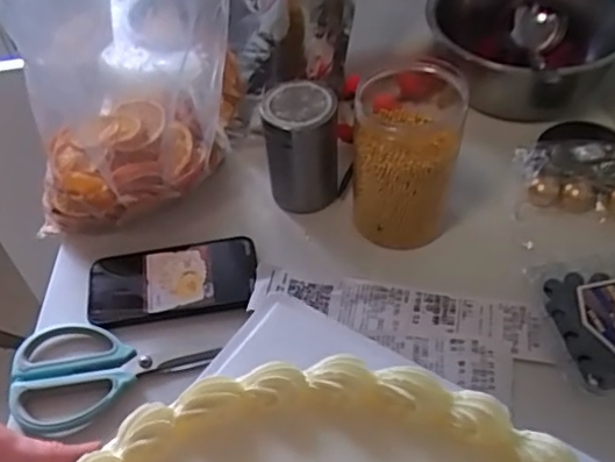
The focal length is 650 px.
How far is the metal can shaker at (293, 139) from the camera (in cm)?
58.4
